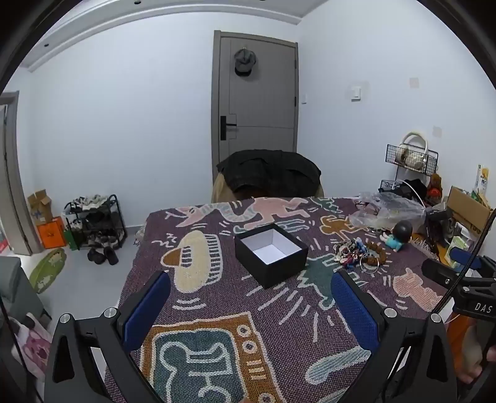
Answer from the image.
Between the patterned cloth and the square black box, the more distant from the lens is the square black box.
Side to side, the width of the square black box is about 12 cm.
